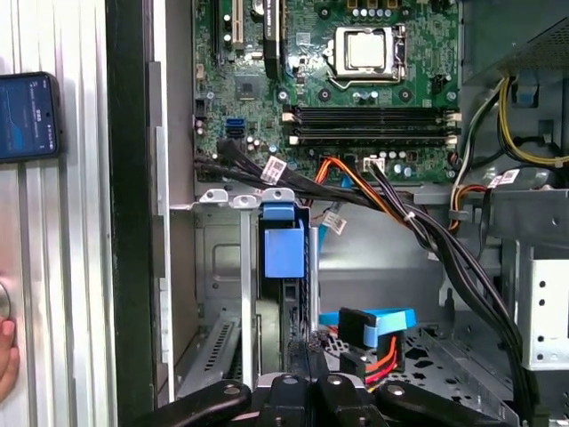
Range to the phone at (x=27, y=115) (inches)? -> 12.8 in
Report the depth value at the spot at (x=186, y=62). Measure in inches. -> 11.9 in
For the spot at (x=523, y=367) and the spot at (x=262, y=150), whose distance to the camera is larger? -> the spot at (x=262, y=150)
